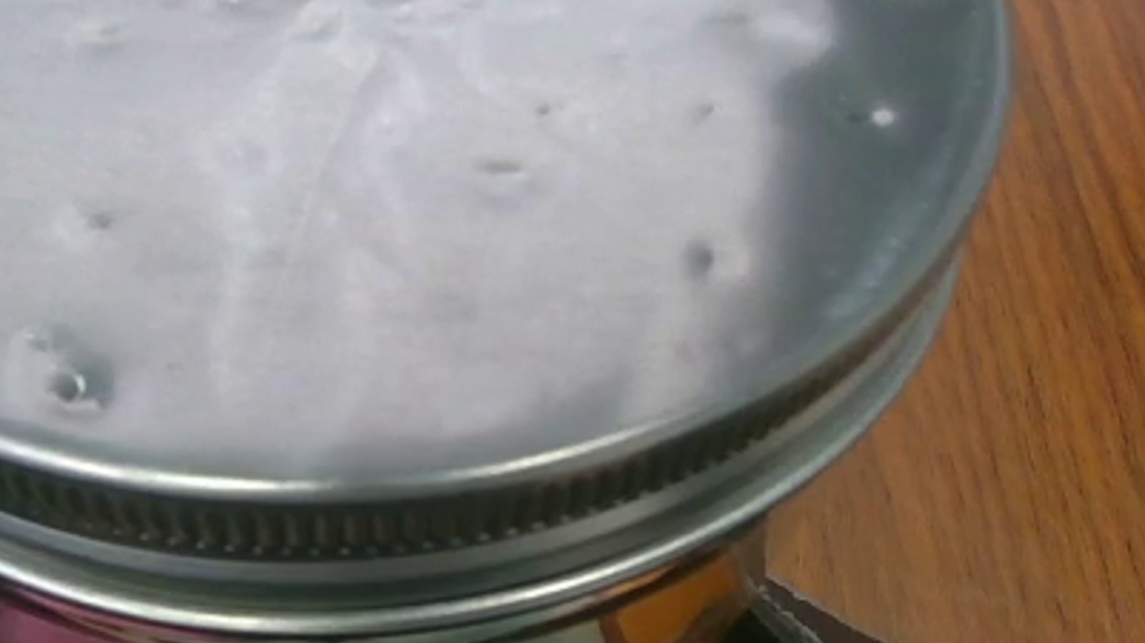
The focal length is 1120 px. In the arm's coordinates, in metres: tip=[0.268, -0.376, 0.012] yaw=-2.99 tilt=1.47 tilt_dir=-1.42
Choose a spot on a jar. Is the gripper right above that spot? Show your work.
Jar: at (315, 172)
Going straight down, the gripper lands at: (356, 567)
Error right in the image ≈ 0.003 m
Error up in the image ≈ -0.024 m (as if seen from straight overhead; perspective puts the point's pixel above the landing spot)
Image right, in the arm's axes = (cos(yaw), sin(yaw)) = (cos(-2.99), sin(-2.99)) = (-0.989, -0.151)
Image up, in the arm's axes = (-sin(yaw), cos(yaw)) = (0.151, -0.989)
Move = error right * image right + error up * image up = 0.003 * (-0.989, -0.151) + (-0.024) * (0.151, -0.989) = (-0.007, 0.023) m
Goal = tip + move = (0.268, -0.376) + (-0.007, 0.023) = (0.261, -0.353) m
Length of the move = sqrt((-0.007)^2 + 0.023^2) = 0.024 m
Lined up (within 0.02 m)? 0.024 >= 0.02, so no
